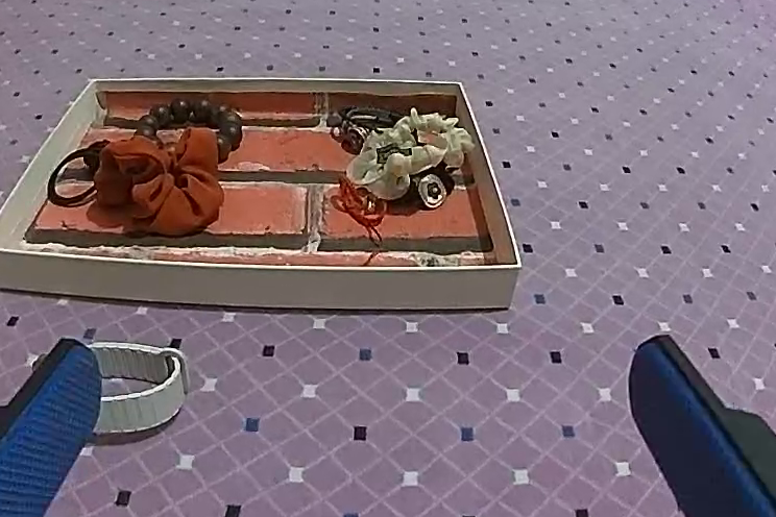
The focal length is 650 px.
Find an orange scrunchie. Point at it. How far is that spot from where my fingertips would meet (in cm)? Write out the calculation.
Where the fingertips would meet: pixel (362, 341), depth: about 12.9 cm
Orange scrunchie: pixel (170, 194), depth: about 41.8 cm
Forward = object depth - fingertip depth = 41.8 - 12.9 = 28.9 cm
Right of the fingertips: about -12.5 cm
Down from the fingertips: about -1.6 cm
Total distance = sqrt(forward^2 + right^2 + down^2) = sqrt(28.9^2 + (-12.5)^2 + (-1.6)^2) = 31.5 cm
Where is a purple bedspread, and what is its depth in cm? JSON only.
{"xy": [726, 166], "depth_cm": 50.8}
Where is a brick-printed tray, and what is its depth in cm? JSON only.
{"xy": [281, 246], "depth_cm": 41.6}
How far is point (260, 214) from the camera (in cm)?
44.4
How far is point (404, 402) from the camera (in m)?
0.312
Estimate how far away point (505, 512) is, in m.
0.258
